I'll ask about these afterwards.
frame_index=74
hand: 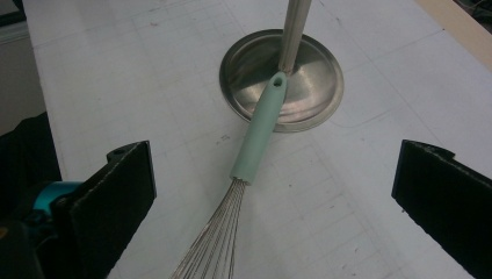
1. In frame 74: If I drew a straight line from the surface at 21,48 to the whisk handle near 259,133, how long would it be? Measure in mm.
1439mm
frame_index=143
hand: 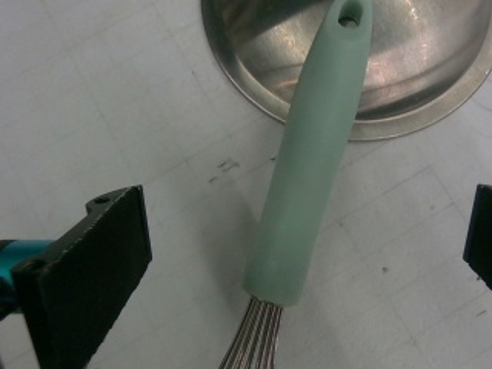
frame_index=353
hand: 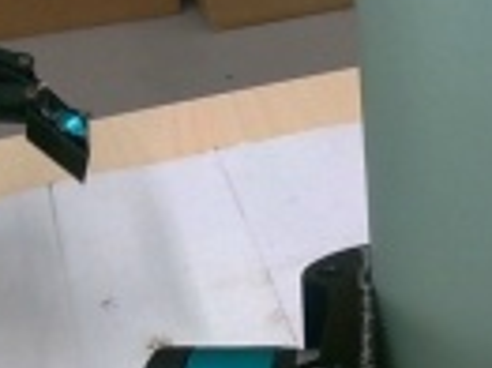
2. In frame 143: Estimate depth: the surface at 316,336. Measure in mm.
138mm
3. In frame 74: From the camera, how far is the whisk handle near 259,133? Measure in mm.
230mm
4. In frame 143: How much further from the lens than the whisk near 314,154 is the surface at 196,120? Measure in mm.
44mm
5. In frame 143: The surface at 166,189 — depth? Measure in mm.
151mm
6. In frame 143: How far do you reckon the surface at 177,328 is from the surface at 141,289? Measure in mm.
22mm
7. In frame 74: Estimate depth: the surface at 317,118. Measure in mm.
280mm
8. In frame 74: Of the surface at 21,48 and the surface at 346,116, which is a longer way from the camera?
the surface at 21,48
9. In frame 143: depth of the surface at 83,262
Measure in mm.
65mm
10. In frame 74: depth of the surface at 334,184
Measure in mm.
252mm
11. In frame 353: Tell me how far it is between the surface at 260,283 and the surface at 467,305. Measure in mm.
451mm
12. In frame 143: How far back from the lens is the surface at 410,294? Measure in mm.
138mm
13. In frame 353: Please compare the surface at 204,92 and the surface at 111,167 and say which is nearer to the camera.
the surface at 111,167
